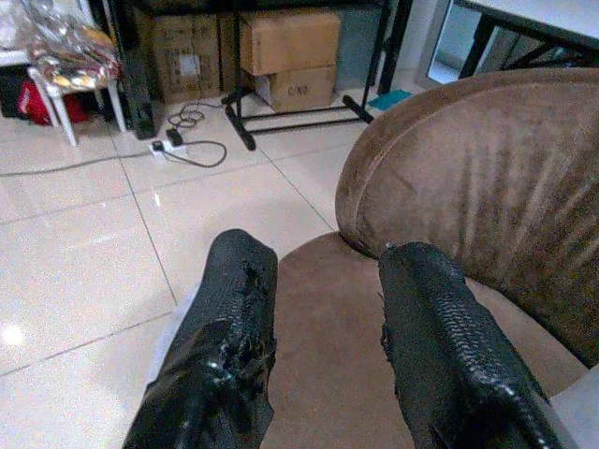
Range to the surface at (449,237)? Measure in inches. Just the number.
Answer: 25.4
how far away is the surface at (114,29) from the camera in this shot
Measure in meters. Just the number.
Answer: 1.339
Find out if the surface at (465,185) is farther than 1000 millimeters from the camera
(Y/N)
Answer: N
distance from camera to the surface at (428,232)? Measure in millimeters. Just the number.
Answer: 643
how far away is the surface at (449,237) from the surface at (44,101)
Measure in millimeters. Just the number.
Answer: 1657
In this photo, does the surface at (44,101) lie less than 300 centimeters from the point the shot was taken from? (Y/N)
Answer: Y
